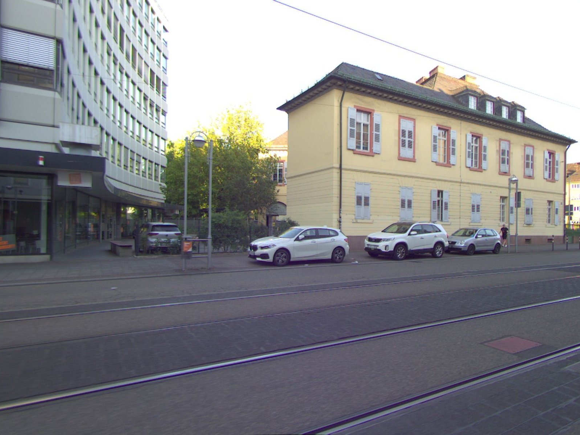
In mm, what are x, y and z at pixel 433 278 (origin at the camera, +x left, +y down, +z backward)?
(-3751, 1536, -9226)

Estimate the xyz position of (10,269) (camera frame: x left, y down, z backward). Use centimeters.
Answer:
(846, 152, -1093)

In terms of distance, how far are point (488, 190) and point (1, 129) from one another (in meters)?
28.6

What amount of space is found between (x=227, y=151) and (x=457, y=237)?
1819 cm

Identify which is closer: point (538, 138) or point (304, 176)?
point (304, 176)

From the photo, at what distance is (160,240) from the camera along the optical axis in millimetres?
15999

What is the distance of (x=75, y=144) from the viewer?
12.6m

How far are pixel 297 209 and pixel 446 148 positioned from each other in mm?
11134

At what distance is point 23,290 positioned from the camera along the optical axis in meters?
8.14

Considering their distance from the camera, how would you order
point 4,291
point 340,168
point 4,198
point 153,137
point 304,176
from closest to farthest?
point 4,291 < point 340,168 < point 304,176 < point 4,198 < point 153,137

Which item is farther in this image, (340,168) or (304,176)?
(304,176)

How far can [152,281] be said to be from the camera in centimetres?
948

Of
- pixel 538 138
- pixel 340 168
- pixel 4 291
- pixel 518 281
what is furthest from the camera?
pixel 538 138

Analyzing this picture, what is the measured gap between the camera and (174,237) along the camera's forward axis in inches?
624

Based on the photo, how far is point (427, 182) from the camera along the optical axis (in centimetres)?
2323

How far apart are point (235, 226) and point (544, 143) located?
28.6m

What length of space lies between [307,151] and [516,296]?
1599 cm

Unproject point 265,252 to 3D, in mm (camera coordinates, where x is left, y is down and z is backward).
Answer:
(890, 1256, -13177)

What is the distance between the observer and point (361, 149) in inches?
805

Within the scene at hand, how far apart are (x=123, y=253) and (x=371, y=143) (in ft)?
46.6

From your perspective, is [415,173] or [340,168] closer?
[340,168]

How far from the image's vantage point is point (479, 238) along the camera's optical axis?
19758 millimetres

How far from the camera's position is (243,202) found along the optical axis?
2625cm
